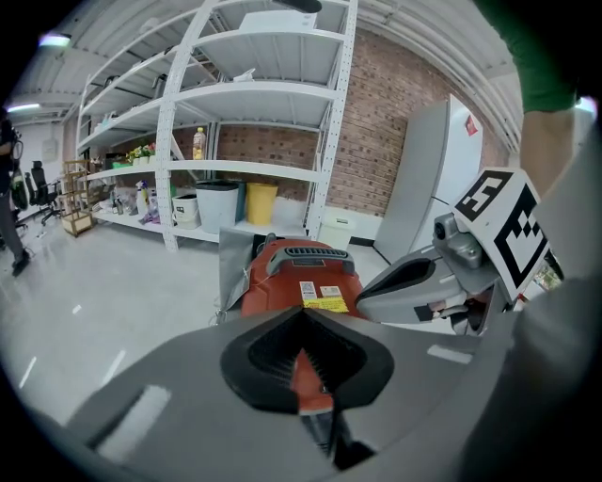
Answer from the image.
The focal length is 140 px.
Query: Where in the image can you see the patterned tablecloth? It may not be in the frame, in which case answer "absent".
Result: absent
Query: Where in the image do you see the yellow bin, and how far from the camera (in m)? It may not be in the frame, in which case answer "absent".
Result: x=261, y=203, 0.946 m
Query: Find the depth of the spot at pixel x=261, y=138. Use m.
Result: 1.112 m
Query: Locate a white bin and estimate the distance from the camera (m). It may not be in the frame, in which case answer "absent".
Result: x=216, y=203, 0.702 m
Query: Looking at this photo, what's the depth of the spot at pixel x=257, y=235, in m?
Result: 0.361 m
